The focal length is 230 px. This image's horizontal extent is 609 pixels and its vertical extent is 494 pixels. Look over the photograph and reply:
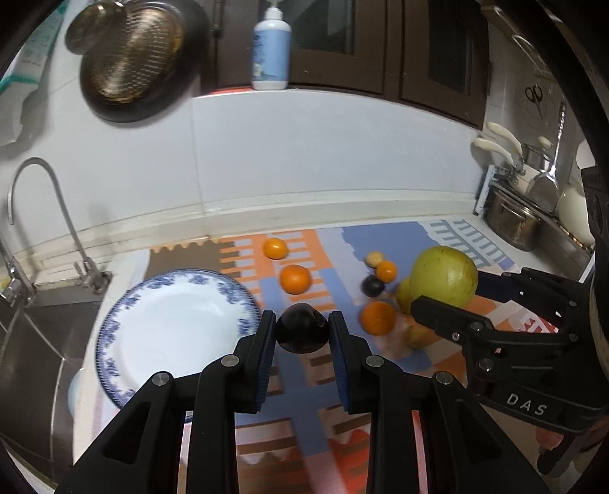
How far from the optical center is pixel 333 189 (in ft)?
1.414

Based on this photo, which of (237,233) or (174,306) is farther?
(237,233)

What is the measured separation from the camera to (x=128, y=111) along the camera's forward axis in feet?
0.720

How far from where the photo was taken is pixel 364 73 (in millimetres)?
351

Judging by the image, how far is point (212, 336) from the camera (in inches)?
9.39

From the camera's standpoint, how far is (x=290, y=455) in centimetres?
14.6

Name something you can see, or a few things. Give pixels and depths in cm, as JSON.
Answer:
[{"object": "dark plum", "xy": [302, 330], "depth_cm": 10.8}, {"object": "pale little fruit", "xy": [374, 259], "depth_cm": 33.6}, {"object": "blue-patterned plate", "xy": [126, 327], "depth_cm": 22.7}, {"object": "orange", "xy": [378, 317], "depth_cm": 23.7}]

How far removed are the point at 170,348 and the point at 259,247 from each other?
0.213 metres

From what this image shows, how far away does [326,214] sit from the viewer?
17.40 inches

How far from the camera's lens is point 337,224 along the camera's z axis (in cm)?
44.8

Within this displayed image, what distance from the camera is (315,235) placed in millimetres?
407

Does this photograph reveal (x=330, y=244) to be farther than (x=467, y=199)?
No

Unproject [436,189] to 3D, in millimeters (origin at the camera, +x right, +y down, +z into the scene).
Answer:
(334, -171, 496)

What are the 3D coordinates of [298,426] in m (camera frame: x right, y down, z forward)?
(-0.002, 0.150, 0.169)

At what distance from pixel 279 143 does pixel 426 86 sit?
1.299ft

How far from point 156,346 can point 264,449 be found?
0.540 feet

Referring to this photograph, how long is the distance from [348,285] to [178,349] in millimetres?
233

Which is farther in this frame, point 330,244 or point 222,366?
point 330,244
